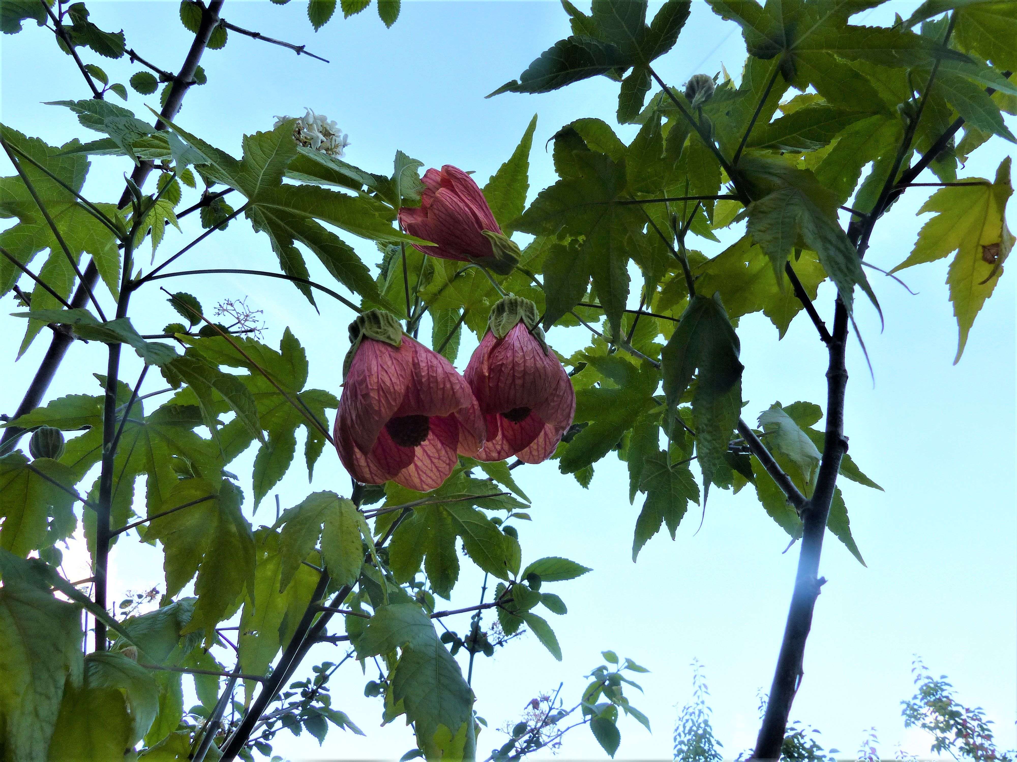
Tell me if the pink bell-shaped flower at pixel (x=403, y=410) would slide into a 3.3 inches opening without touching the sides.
Yes.
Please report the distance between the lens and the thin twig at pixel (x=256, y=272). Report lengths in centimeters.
27.0 centimeters.
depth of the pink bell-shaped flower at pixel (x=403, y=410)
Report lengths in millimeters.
258 millimeters.
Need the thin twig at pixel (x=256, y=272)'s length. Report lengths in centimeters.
6.3 centimeters.
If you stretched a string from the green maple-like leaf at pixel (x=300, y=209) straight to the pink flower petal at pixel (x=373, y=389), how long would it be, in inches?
2.1 inches.
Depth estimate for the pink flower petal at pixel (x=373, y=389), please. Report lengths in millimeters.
253 millimeters.
